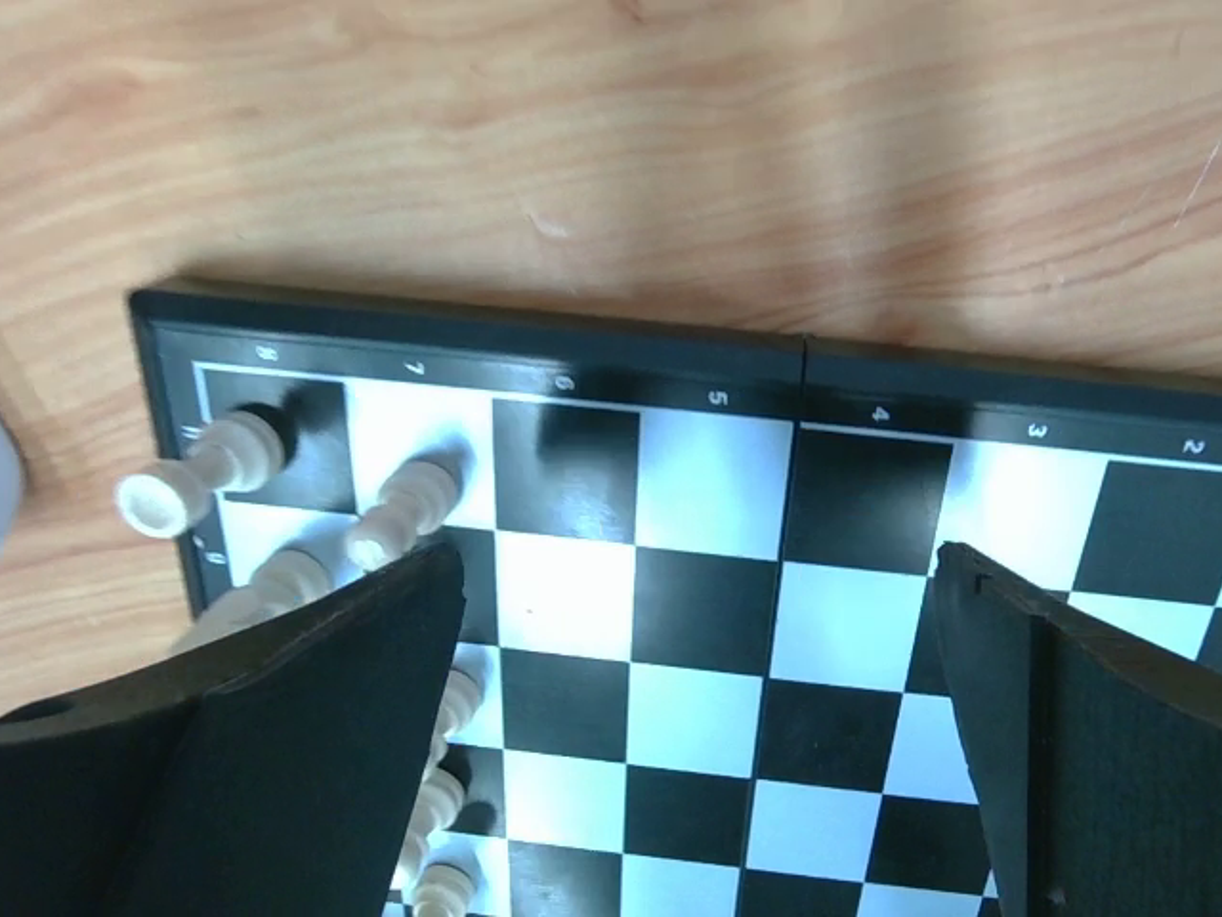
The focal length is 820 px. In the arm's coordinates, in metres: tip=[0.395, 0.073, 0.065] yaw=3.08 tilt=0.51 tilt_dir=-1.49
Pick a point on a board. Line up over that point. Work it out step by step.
Board: at (722, 482)
Where the gripper would land: (713, 496)
Offset right in the picture ~ 0.002 m
Offset up in the picture ~ 0.004 m
Picture right, in the arm's axes = (cos(yaw), sin(yaw)) = (cos(3.08), sin(3.08)) = (-0.998, 0.062)
Picture up, in the arm's axes = (-sin(yaw), cos(yaw)) = (-0.062, -0.998)
Move = offset right * picture right + offset up * picture up = 0.002 * (-0.998, 0.062) + 0.004 * (-0.062, -0.998) = (-0.002, -0.004) m
New position = tip + move = (0.395, 0.073) + (-0.002, -0.004) = (0.393, 0.069) m
Distance to move = sqrt((-0.002)**2 + (-0.004)**2) = 0.004 m
Already lined up (within 0.02 m)? 0.004 < 0.02, so yes
